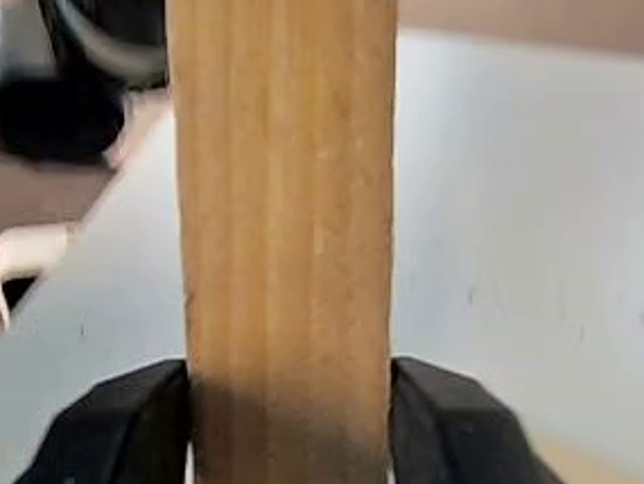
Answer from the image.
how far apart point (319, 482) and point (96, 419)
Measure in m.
about 0.036 meters
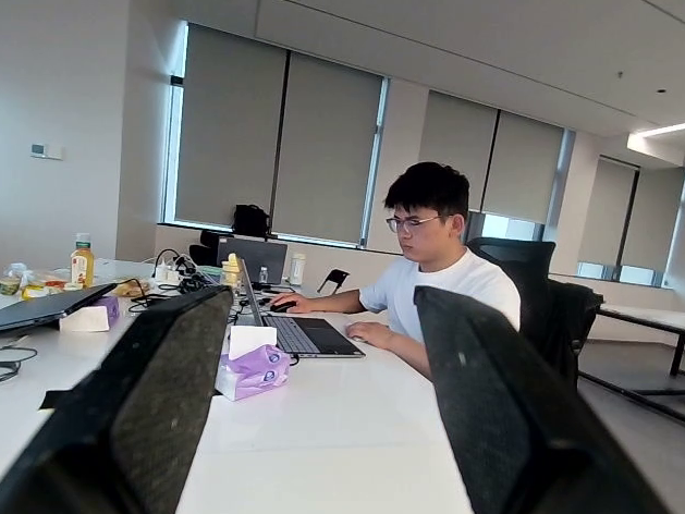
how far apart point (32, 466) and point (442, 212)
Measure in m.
about 0.891 meters
